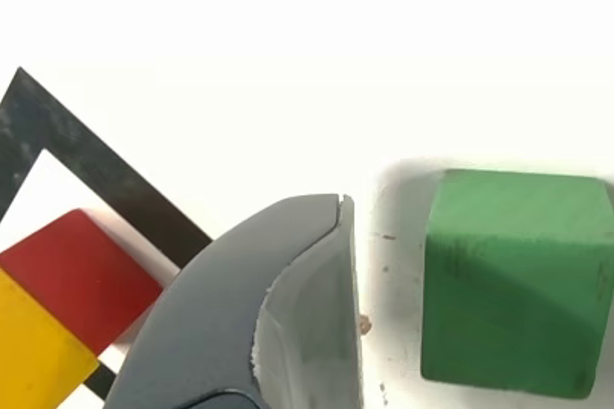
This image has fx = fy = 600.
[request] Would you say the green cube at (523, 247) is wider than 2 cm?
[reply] yes
